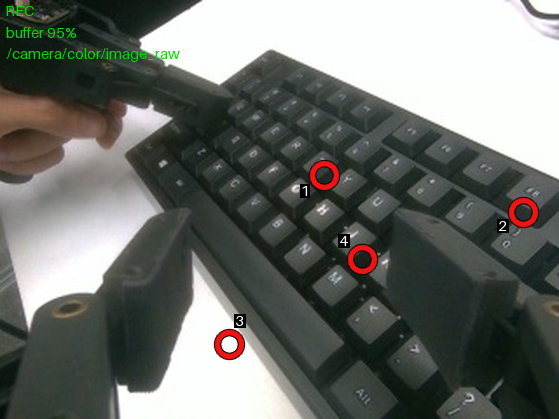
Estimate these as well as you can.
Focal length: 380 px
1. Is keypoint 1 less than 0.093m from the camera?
no
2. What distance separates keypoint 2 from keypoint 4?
0.062m
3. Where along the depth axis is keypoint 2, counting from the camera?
0.147m
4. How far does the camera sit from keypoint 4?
0.153m
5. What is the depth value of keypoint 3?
0.165m
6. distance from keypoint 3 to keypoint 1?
0.089m
